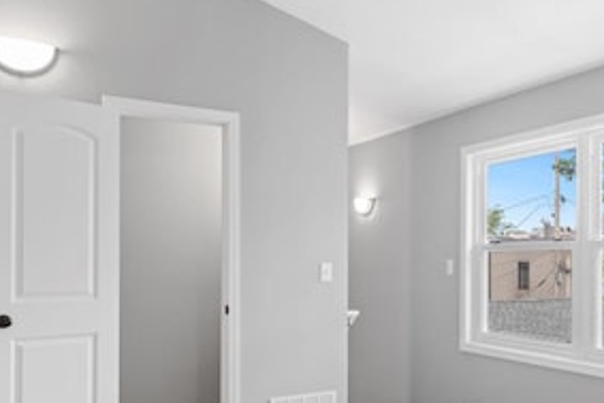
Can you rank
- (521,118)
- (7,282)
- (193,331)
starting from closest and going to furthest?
1. (7,282)
2. (521,118)
3. (193,331)

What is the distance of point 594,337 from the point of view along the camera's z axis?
3672 millimetres

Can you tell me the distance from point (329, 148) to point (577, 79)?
163cm

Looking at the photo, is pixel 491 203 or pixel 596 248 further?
pixel 491 203

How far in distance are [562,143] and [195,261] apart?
9.33 feet

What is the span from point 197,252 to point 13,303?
177cm

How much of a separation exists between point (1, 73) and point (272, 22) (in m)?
1.50

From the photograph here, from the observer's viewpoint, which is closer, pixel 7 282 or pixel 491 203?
pixel 7 282

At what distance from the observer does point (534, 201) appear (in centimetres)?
431

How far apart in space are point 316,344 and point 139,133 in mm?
2054

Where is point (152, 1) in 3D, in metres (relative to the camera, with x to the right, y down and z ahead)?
(-0.80, -1.12, 4.01)

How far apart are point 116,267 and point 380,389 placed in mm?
2924

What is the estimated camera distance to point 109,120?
3.78m

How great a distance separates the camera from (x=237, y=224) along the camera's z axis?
401 centimetres

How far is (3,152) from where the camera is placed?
11.6 ft

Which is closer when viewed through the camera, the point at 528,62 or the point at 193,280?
the point at 528,62

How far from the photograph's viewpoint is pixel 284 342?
4.08 m

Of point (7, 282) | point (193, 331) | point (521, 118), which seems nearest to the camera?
point (7, 282)

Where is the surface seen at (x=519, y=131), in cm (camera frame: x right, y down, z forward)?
(150, -49, 430)

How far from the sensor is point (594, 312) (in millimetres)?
3685

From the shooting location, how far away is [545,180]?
4239mm

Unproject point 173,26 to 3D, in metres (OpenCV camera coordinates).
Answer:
(-0.69, -0.99, 4.04)

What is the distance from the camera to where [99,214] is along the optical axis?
370 cm
